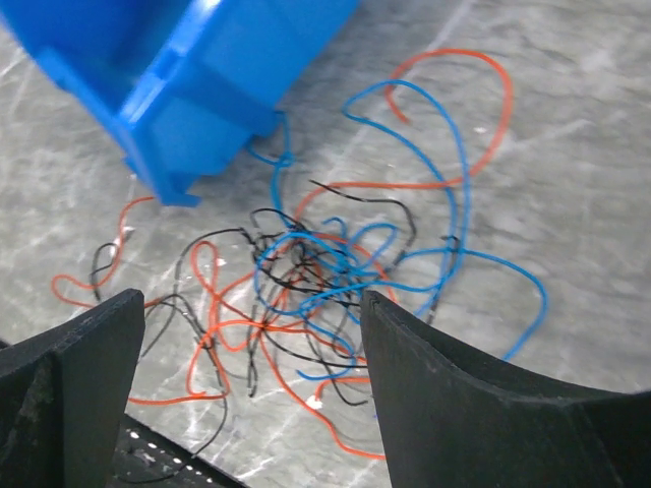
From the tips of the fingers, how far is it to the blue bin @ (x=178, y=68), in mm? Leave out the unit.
94
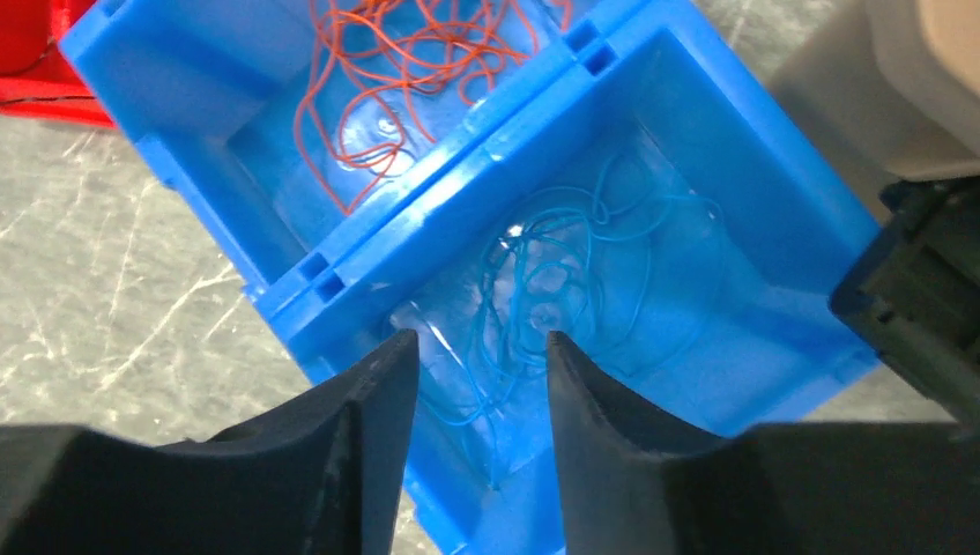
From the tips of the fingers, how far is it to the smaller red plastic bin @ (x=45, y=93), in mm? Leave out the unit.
318
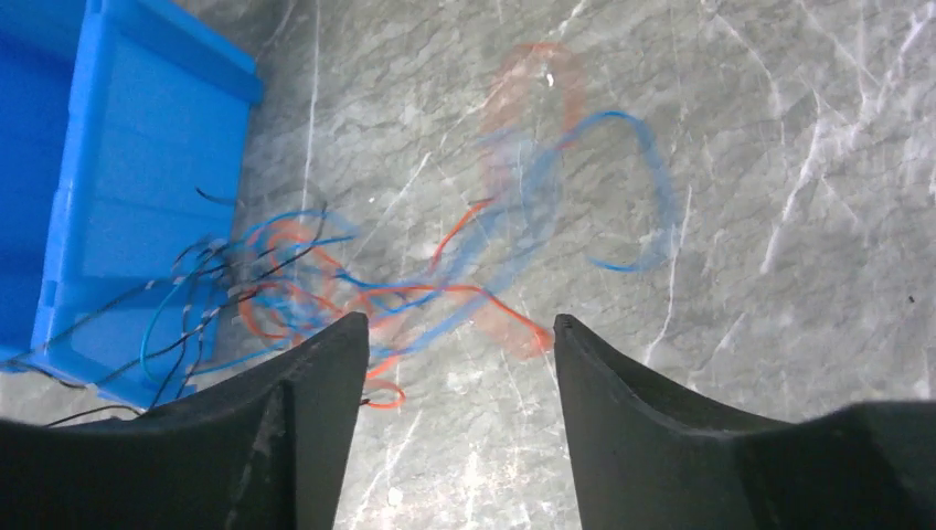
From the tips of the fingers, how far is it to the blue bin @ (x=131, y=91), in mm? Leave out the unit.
223
